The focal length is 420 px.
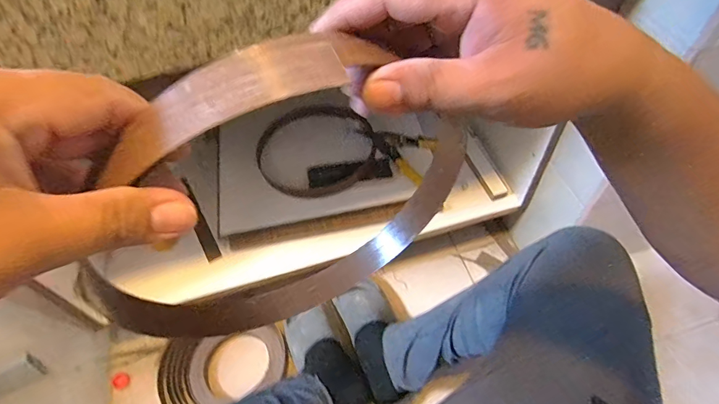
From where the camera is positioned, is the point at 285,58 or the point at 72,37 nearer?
the point at 285,58

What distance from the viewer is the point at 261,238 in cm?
88.3

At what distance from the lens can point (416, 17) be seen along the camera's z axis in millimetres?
188

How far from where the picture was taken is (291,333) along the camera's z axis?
0.835m

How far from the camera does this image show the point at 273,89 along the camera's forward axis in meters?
0.167

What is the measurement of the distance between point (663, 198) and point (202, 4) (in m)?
0.377

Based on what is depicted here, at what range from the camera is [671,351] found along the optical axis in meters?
0.790

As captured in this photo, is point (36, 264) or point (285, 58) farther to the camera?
point (285, 58)

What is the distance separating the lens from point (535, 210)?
0.901 m

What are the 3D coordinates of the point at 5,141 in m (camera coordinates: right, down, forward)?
(-0.117, -0.020, 0.139)

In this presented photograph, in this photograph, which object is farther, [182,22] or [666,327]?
[666,327]

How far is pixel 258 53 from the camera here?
0.180m

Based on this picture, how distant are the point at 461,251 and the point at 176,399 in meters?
0.668

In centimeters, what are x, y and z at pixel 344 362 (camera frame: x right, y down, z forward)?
(-2.6, 28.8, 75.9)

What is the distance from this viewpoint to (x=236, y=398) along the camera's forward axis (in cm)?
82.2

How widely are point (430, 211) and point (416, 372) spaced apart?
1.542 ft

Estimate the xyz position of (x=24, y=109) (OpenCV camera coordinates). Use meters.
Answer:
(-0.115, -0.032, 0.144)

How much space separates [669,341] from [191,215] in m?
0.932

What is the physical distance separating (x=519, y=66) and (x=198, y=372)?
33.82 inches

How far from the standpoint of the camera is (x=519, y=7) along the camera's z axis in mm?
170

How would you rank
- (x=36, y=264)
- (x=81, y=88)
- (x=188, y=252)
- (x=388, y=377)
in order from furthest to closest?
(x=188, y=252), (x=388, y=377), (x=81, y=88), (x=36, y=264)

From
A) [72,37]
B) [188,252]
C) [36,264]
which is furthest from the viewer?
[188,252]

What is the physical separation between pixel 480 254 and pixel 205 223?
24.00 inches
